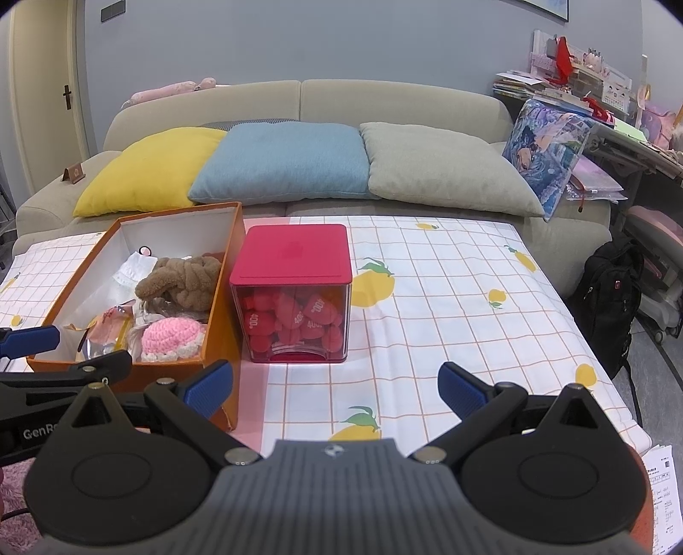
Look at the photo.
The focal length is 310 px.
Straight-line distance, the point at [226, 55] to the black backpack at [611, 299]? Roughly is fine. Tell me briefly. Close to 70 inches.
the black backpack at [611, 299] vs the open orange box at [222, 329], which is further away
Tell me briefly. The more distant is the black backpack.
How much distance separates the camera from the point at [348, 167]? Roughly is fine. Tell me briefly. The camera is 27 inches from the point at [348, 167].
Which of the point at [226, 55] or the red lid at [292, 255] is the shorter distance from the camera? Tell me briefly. The red lid at [292, 255], it seems.
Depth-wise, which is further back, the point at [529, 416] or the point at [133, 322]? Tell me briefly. The point at [133, 322].
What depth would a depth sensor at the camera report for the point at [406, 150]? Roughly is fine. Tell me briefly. Somewhere near 28 inches.
